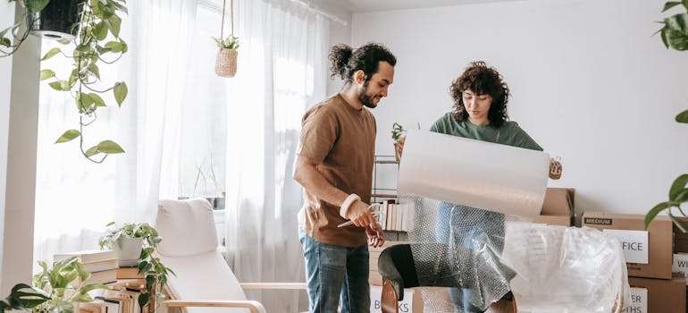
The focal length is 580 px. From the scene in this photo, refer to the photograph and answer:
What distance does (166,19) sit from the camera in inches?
102

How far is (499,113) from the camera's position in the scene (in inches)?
89.7

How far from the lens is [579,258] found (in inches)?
124

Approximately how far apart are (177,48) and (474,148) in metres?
1.51

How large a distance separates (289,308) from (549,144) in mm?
2109

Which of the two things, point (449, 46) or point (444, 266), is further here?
point (449, 46)

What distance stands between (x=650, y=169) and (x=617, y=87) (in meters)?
0.59

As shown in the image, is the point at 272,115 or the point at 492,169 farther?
the point at 272,115

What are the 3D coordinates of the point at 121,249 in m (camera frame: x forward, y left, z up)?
(1.99, 0.77, -0.32)

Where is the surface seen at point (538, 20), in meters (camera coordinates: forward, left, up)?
(4.10, -1.38, 0.97)

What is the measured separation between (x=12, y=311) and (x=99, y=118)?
3.41 ft

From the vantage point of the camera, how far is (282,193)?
11.8 ft

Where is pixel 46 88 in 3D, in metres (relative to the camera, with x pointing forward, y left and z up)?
(2.09, 1.08, 0.25)

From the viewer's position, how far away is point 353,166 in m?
1.91

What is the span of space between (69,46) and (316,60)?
2077 millimetres

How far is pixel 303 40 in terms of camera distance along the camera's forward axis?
12.5ft

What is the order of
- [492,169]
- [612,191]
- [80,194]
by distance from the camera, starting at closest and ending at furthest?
1. [492,169]
2. [80,194]
3. [612,191]

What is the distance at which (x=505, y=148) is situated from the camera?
1.87 meters

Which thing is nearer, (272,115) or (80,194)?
(80,194)

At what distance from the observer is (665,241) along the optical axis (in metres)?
3.22

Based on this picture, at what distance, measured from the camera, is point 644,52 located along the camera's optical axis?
12.5 feet

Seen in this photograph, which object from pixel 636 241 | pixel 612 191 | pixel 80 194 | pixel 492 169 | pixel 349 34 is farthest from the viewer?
pixel 349 34

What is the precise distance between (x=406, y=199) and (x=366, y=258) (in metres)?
0.25
